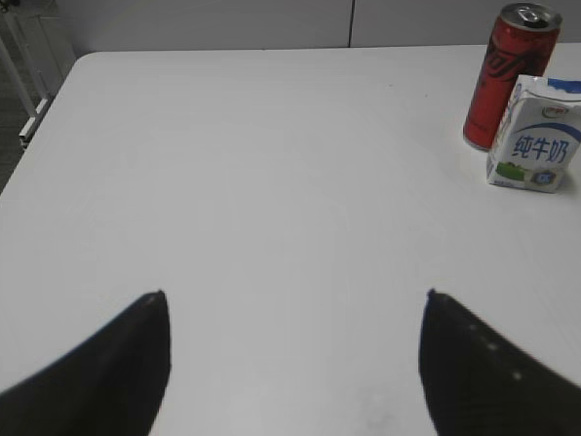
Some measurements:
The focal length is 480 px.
Which one is farther, camera-wise: pixel (512,171) or pixel (510,433)?
(A) pixel (510,433) (B) pixel (512,171)

(B) pixel (512,171)

What's the depth of pixel (501,106) in this frame?
(A) 47.7 cm (B) 84.5 cm

(A) 47.7 cm

How far is pixel (510,433) located from pixel (501,106)?
(A) 45.8 cm (B) 73.2 cm

(A) 45.8 cm

What depth does the camera see pixel (513,108) at?
(A) 10.8 cm (B) 43.5 cm (C) 21.6 cm (D) 5.3 cm

(B) 43.5 cm

What's the distance to pixel (168,148) from the camera position?
(A) 33.6 cm (B) 53.9 cm

(B) 53.9 cm

